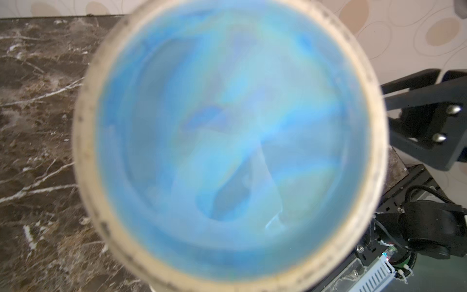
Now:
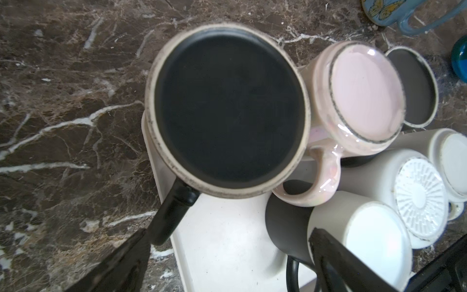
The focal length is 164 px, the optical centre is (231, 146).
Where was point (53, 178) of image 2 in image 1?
[66, 193]
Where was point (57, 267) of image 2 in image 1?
[63, 246]
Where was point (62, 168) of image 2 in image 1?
[71, 187]
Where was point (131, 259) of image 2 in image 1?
on the gripper
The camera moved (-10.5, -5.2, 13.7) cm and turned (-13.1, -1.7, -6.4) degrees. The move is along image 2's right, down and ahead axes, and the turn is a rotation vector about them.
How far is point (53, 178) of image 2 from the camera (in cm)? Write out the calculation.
Same point in image 1: (66, 193)
Lens distortion: small
Corrected for the turn = (66, 193) rotated by (13.1, 1.7, 6.4) degrees = (77, 136)
Shift in y = 136 - 178 = -42 px
Pixels from centre = 136 - 146 = -10 px
Depth = (focal length · move down - pixels from centre · move ahead) / shift = (164 · (-5.2) - (-10) · 13.7) / (-42) = (-852.8 - (-137)) / (-42) = -715.8 / (-42) = 17.0 cm
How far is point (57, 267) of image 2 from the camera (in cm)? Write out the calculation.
Same point in image 1: (63, 246)
Lens distortion: small, but non-square pixels can throw off triangulation
Estimated depth ≈ 15.6 cm
